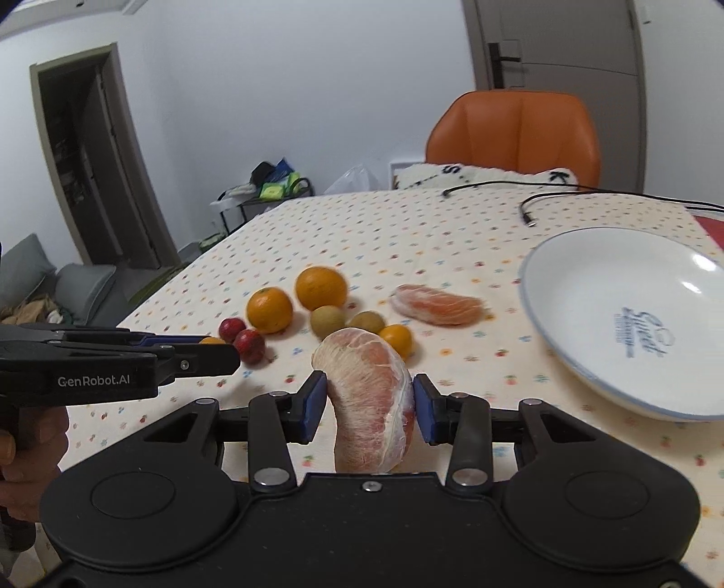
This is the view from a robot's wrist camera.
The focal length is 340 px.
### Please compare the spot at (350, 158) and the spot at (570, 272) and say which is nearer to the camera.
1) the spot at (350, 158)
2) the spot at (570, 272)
2)

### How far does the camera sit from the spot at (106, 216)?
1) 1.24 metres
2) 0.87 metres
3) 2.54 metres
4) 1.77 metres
3)

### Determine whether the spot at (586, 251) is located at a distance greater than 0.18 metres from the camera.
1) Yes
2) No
1)

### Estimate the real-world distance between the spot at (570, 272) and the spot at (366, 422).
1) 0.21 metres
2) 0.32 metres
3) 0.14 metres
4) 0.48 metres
1)

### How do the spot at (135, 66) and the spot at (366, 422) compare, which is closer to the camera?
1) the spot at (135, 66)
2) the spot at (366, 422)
2)

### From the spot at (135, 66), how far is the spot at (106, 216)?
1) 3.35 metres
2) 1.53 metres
2)

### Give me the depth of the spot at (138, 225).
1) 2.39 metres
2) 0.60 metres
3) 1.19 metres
1)

